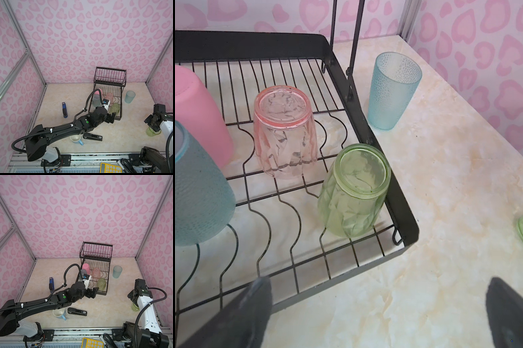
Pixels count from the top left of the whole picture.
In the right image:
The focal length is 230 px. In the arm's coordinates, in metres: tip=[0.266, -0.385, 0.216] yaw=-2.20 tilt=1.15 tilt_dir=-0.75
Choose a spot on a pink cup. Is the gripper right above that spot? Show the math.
Pink cup: at (177, 100)
Going straight down, the gripper lands at: (327, 330)
Gap right in the image ≈ -0.173 m
Gap up in the image ≈ 0.161 m
Image right, in the arm's axes = (cos(yaw), sin(yaw)) = (cos(-2.20), sin(-2.20)) = (-0.589, -0.808)
Image up, in the arm's axes = (-sin(yaw), cos(yaw)) = (0.808, -0.589)
Move = gap right × image right + gap up × image up = -0.173 × (-0.589, -0.808) + 0.161 × (0.808, -0.589) = (0.232, 0.045) m
New position = tip + move = (0.266, -0.385) + (0.232, 0.045) = (0.498, -0.340) m
Length of the move = √(0.232² + 0.045²) = 0.236 m
Lined up (within 0.02 m)? 0.236 ≥ 0.02, so no
